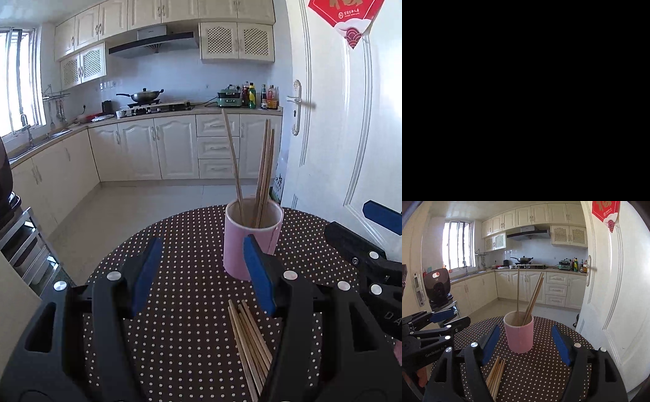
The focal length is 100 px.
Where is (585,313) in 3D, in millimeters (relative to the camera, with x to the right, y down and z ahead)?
(478, 92, 655)

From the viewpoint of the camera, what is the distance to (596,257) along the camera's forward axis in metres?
0.452

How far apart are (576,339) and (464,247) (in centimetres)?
268.5

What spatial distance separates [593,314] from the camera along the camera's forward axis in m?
0.507

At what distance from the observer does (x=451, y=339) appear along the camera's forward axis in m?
0.075

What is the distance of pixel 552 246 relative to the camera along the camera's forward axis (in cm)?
183.2

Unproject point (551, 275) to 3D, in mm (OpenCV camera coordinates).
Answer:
(475, -482, 1628)

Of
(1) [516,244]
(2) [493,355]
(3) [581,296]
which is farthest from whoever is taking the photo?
(1) [516,244]

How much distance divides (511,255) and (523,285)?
1.007 m

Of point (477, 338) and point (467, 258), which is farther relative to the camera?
point (467, 258)

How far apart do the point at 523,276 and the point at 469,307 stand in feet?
3.949

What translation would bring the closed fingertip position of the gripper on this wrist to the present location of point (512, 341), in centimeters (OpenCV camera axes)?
(-3.6, 6.7, 10.9)

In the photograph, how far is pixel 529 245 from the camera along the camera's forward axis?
2.014 metres

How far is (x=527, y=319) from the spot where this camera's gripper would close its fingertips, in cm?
13.0

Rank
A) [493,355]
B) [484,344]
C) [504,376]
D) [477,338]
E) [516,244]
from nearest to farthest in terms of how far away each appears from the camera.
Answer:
[484,344]
[504,376]
[493,355]
[477,338]
[516,244]

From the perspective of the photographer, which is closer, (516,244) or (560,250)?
(560,250)

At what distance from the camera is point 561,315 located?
1.628 meters

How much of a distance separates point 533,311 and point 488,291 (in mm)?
1072

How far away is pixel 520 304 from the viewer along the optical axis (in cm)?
207.8

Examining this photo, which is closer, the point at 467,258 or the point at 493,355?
the point at 493,355

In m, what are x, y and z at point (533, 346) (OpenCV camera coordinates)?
(0.024, 0.140, 0.278)

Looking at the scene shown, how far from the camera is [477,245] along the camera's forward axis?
1.961 metres

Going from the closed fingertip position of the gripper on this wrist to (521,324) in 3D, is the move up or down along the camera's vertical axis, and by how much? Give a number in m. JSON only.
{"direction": "down", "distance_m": 0.029}

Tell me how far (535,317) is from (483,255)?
2.558 m

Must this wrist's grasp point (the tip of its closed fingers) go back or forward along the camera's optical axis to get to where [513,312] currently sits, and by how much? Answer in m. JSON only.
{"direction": "forward", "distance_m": 0.145}

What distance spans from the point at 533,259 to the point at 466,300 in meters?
1.709

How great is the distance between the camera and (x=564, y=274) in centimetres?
152.8
